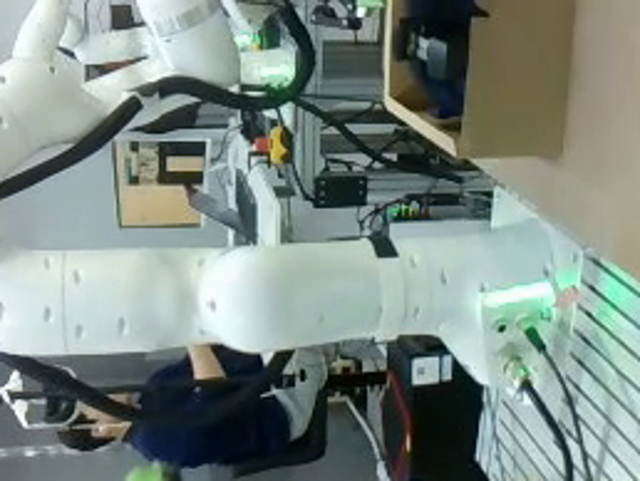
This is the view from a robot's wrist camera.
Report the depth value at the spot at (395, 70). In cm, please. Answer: 79.8 centimeters
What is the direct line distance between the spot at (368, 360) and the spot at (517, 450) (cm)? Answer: 221.2 centimeters
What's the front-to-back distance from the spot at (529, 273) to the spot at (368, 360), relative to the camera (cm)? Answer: 233.9 centimeters
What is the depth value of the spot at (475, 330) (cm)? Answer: 95.7 centimeters
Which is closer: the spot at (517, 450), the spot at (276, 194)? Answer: the spot at (517, 450)
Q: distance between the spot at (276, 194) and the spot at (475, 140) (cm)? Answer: 211.4 centimeters
